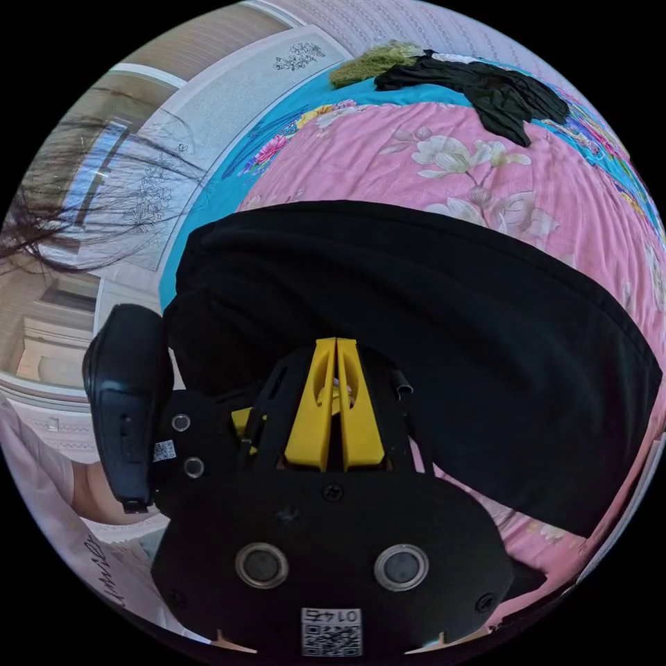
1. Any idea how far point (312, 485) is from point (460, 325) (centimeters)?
19.7 cm
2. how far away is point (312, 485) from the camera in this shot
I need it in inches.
1.9 in
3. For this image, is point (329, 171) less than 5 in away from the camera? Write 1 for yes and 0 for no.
0
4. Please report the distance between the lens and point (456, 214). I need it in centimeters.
19.7 cm
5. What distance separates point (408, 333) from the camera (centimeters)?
20.5 cm
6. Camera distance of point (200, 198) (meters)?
0.743 m
